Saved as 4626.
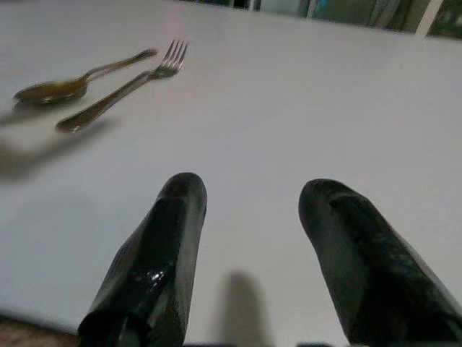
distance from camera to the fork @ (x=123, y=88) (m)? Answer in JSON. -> {"result_m": 0.242}
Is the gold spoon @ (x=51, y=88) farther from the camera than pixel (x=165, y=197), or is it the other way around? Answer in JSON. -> {"result": "gold spoon @ (x=51, y=88)"}
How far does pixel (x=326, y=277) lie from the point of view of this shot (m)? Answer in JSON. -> {"result_m": 0.090}
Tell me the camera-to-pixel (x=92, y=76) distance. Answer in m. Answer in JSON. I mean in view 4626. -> {"result_m": 0.265}
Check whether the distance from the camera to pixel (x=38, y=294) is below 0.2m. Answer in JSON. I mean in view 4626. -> {"result": true}
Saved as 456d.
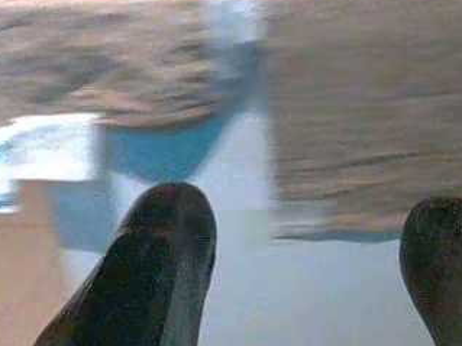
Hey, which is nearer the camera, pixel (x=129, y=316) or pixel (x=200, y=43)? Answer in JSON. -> {"result": "pixel (x=129, y=316)"}
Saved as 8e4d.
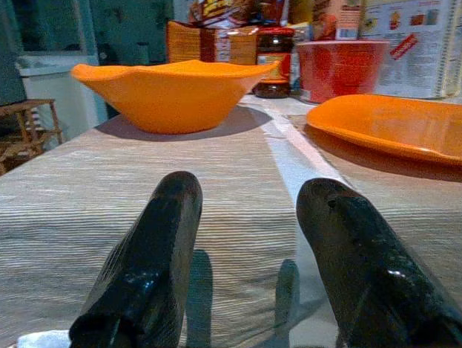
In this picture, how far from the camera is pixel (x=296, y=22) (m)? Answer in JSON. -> {"result_m": 0.559}
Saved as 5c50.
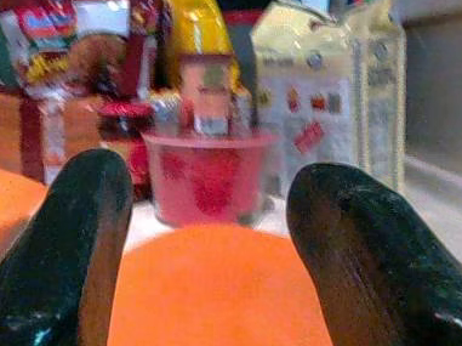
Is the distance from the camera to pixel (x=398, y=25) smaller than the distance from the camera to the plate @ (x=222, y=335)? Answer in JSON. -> {"result": false}
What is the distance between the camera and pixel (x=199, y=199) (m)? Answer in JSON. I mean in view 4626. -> {"result_m": 0.092}
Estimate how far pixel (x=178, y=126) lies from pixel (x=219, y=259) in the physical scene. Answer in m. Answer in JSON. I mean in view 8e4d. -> {"result_m": 0.157}
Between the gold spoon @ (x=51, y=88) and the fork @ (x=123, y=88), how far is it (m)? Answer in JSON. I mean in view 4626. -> {"result_m": 0.054}
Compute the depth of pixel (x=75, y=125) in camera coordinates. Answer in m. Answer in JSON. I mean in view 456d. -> {"result_m": 0.459}
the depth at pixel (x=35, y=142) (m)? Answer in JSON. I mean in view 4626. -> {"result_m": 0.185}
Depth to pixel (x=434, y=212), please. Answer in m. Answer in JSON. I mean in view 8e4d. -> {"result_m": 0.144}
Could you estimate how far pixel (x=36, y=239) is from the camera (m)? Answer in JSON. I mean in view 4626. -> {"result_m": 0.129}
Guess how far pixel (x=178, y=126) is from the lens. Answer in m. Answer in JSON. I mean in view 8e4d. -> {"result_m": 0.272}
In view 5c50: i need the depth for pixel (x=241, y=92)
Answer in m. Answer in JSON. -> {"result_m": 0.523}
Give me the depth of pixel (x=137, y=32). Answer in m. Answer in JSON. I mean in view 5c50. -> {"result_m": 0.535}
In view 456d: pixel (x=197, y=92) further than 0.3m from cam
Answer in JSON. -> {"result": true}
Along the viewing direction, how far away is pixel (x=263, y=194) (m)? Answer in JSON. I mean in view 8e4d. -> {"result_m": 0.159}
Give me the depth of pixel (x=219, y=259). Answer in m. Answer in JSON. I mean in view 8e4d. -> {"result_m": 0.145}
